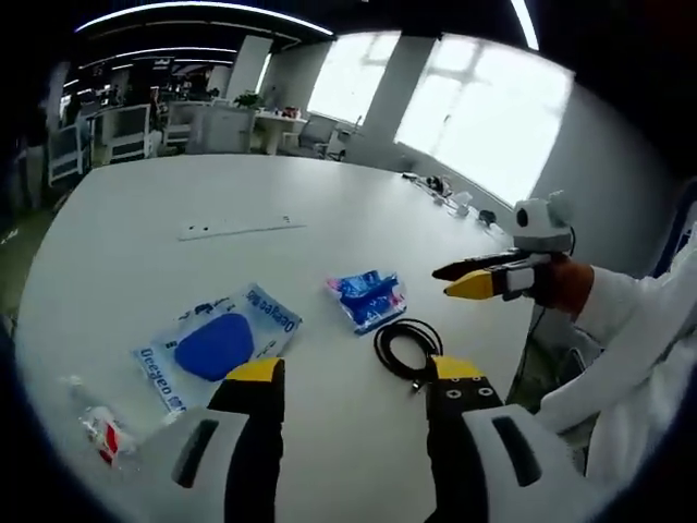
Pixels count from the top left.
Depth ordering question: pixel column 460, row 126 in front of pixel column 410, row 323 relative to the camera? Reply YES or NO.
NO
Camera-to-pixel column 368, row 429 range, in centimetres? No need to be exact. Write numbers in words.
Twenty-two centimetres
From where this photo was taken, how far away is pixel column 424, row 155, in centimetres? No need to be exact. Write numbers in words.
Two hundred forty-three centimetres
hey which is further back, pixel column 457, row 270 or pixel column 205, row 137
Pixel column 205, row 137
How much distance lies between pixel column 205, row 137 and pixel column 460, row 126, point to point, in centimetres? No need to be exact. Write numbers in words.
Two hundred forty-three centimetres
